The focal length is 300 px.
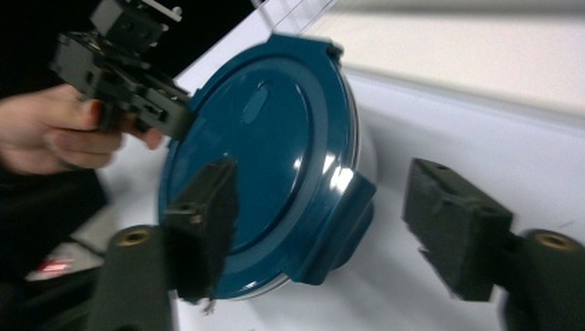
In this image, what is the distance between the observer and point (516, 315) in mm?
63

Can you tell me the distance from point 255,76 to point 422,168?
0.119 metres

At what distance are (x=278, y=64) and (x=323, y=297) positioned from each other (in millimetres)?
137

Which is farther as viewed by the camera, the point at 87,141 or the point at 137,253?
the point at 87,141

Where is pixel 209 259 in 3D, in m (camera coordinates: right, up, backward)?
(-0.020, -0.023, -0.074)

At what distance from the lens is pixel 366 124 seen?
0.787ft

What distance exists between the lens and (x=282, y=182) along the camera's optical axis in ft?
0.450

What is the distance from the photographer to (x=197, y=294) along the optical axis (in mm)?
75

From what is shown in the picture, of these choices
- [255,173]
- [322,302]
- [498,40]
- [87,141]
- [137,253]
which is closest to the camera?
[137,253]

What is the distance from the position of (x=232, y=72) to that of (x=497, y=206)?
16.6cm

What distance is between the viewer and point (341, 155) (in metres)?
0.120

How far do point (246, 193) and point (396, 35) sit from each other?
20.7cm

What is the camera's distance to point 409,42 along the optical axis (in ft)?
0.824

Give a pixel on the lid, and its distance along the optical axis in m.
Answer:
(262, 151), 0.155 m

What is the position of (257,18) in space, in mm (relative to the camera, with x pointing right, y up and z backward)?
(-57, 242, -493)

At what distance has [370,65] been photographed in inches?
10.34

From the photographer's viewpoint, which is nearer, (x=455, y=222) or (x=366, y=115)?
(x=455, y=222)

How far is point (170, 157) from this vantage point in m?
0.213
